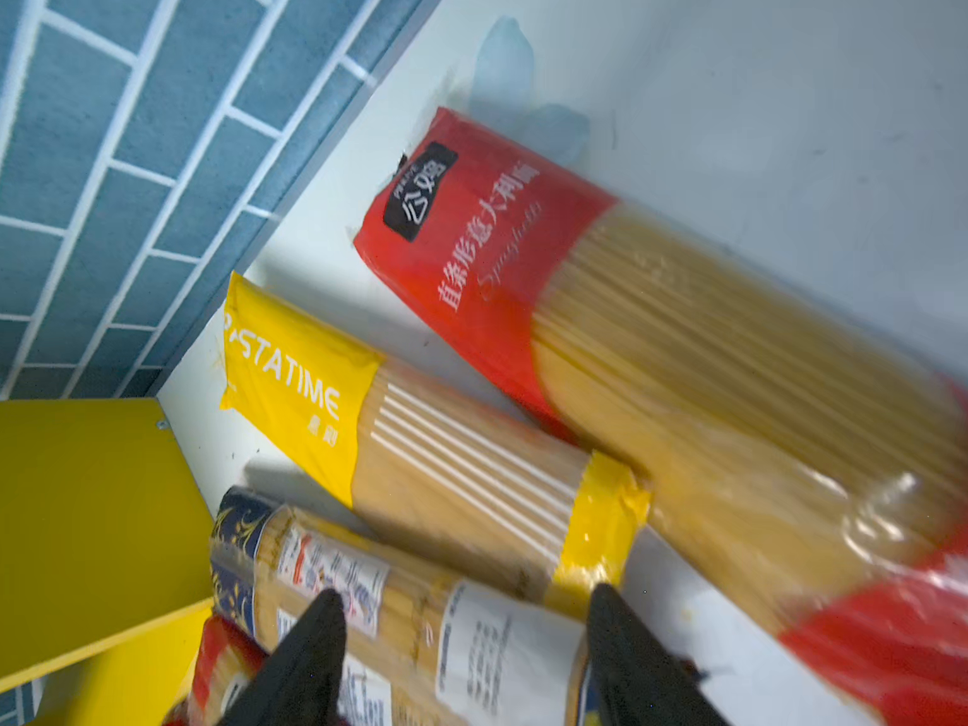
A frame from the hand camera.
<question>Which way and how far, horizontally and vertically, to line the fingers up with the red pack located at (696,361)? (in centimeters) Use signs: + is right and up.</question>
<answer>(+7, +3)</answer>
<question>Determine the left-right offset of the dark-blue spaghetti pack located at (367,592) from the fingertips. (in centimeters) Use signs: + is right.</question>
<answer>-4</answer>
<question>aligned with the yellow pack located at (434,440) within 1 cm? Yes or no?</question>
<answer>no</answer>
<question>How far from the camera would you say the red pack located at (696,361) is? (in centimeters)</question>
<answer>13</answer>
<question>What's the approach distance from the fingertips to the yellow pack located at (434,440)? (in centimeters)</question>
<answer>9</answer>
